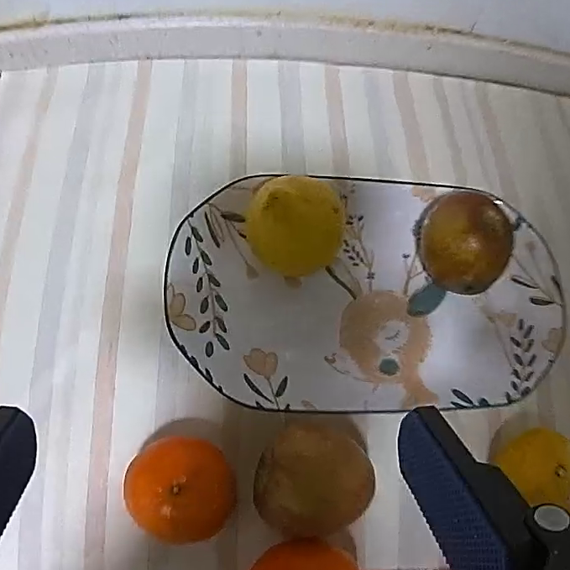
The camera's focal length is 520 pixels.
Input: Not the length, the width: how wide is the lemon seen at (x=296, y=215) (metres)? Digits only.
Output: 0.059
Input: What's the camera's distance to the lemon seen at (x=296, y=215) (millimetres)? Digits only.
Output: 287
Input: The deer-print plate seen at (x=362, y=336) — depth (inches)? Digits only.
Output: 12.6
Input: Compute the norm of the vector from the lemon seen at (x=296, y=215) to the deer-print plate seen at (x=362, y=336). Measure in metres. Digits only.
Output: 0.094
